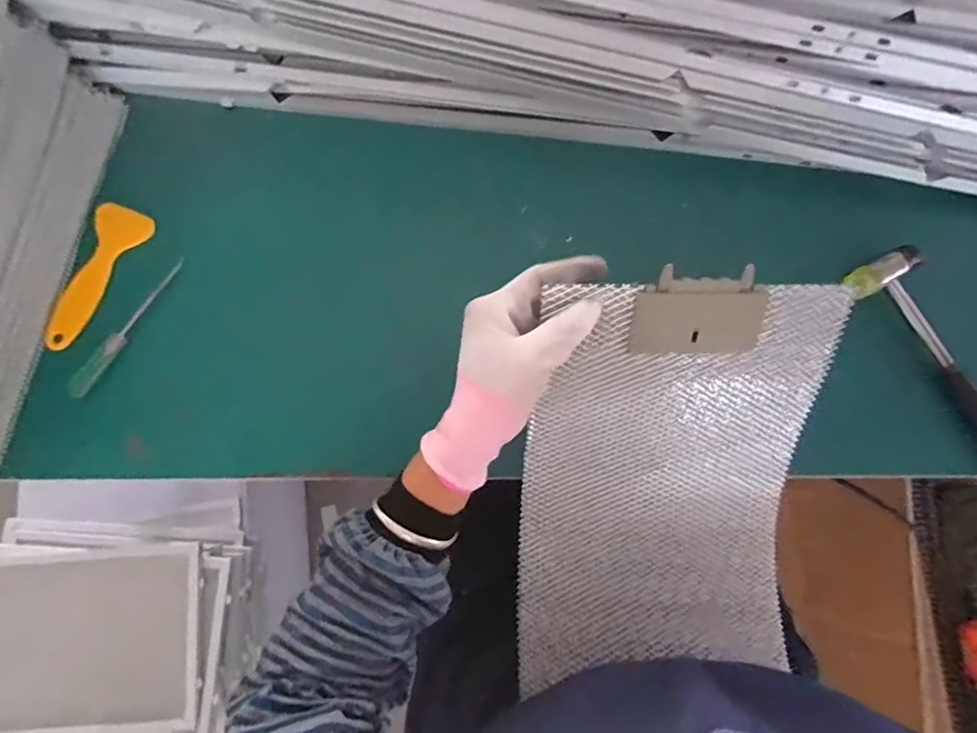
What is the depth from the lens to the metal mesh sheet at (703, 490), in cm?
37.7
